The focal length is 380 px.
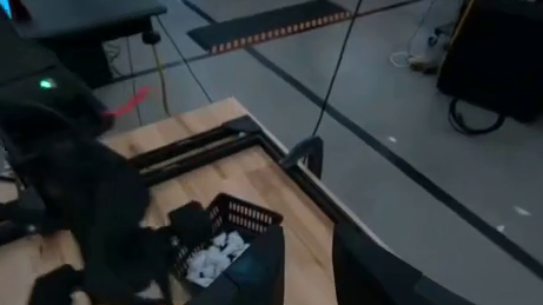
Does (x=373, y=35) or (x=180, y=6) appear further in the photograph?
(x=180, y=6)

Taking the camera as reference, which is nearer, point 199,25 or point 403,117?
point 403,117

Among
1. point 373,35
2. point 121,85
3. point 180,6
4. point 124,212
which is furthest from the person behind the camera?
point 180,6

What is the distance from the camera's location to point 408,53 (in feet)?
9.836

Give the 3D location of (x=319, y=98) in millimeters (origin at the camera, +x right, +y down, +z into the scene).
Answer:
(312, -347, 2504)

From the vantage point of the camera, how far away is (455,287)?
4.747 feet

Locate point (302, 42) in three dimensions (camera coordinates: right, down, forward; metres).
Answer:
(0.248, -0.877, 3.143)

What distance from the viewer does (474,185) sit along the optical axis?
1875mm

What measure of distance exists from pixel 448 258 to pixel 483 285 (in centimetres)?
15.9

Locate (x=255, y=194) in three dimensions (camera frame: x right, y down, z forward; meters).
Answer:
(-0.028, 0.074, 0.669)

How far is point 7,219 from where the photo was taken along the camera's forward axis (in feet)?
1.973

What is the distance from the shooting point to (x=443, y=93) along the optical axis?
246.4 centimetres

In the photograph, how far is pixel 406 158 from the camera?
204.1 cm

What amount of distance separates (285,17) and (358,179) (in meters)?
2.118

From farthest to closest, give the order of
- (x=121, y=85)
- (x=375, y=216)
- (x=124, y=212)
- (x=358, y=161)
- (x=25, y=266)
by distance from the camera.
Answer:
(x=121, y=85), (x=358, y=161), (x=375, y=216), (x=25, y=266), (x=124, y=212)

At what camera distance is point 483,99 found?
2318 millimetres

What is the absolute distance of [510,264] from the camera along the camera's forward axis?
5.001 ft

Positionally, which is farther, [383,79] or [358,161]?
[383,79]

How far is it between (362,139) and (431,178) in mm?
439

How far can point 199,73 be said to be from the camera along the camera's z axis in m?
2.755

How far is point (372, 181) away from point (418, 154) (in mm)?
348

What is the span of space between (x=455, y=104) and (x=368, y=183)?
876mm

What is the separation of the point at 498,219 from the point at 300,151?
142.8 cm
